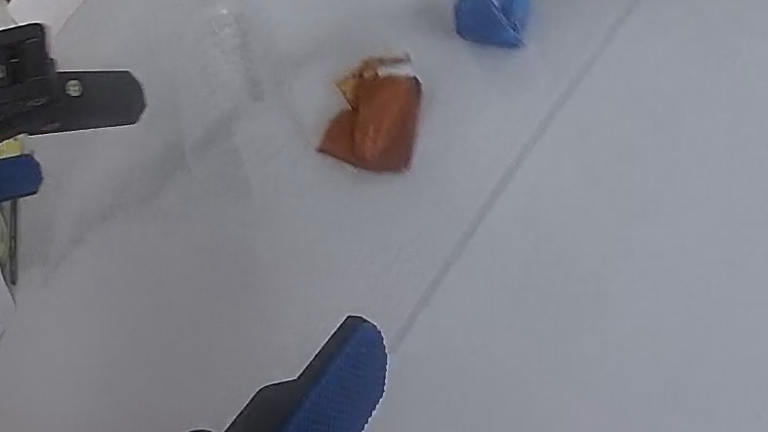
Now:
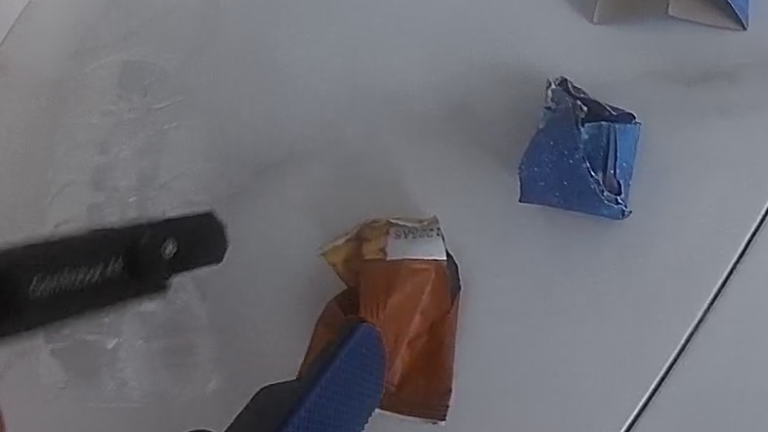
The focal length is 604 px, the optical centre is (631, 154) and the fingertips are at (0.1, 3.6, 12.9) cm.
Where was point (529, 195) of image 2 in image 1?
[463, 33]
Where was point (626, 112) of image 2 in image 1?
out of view
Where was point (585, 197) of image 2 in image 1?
[496, 26]
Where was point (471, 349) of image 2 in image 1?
[429, 125]
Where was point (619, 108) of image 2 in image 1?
out of view
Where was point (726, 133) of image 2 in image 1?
[585, 0]
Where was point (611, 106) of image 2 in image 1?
out of view
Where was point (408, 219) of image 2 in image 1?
[391, 56]
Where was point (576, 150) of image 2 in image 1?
[490, 5]
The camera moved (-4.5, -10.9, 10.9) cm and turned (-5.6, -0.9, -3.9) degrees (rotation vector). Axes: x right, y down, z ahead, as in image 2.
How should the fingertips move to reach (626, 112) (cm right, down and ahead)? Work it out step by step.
In image 1: out of view, so can't triangulate
Depth by eye ≈ 19.1 cm
Right of the camera = (x - centre x) * depth / focal length = (626 - 631) * 19.1 / 604 = -0.2 cm
Down from the camera = (y - centre y) * depth / focal length = (112 - 154) * 19.1 / 604 = -1.3 cm
Offset = (right, down, depth) - fingertips = (-0.2, -1.3, 19.1) - (0.1, 3.6, 12.9) = (-0.3, -4.9, 6.2) cm
Between the fingers? no
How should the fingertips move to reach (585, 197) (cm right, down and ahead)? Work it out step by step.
In image 1: (496, 26)
Lens distortion: small
Without the rotation = (496, 26) rotated by (5.6, 0.9, 3.9) degrees = (514, -46)
Disparity in y = -46 - 197 = -243 px
Pixels from centre = -46 - 154 = -200 px
Depth = (focal length * move down - pixels from centre * move ahead) / disparity = (604 * (-10.9) - (-200) * 10.9) / (-243) = (-6583.6 - (-2180)) / (-243) = -4403.6 / (-243) = 18.1 cm
Right of the camera = (x - centre x) * depth / focal length = (585 - 631) * 18.1 / 604 = -1.4 cm
Down from the camera = (y - centre y) * depth / focal length = (197 - 154) * 18.1 / 604 = 1.3 cm
Offset = (right, down, depth) - fingertips = (-1.4, 1.3, 18.1) - (0.1, 3.6, 12.9) = (-1.5, -2.3, 5.2) cm
Between the fingers? no
